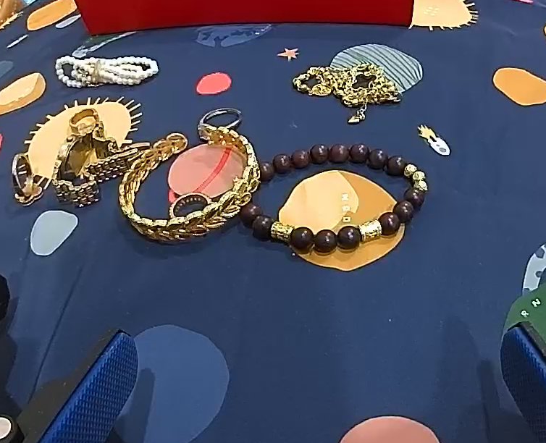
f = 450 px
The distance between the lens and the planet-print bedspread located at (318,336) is 0.135 m.
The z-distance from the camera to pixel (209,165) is 0.192 m.
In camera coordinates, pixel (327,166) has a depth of 0.182 m.
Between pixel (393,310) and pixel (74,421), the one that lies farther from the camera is pixel (393,310).
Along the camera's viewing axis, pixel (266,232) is 0.160 m out.
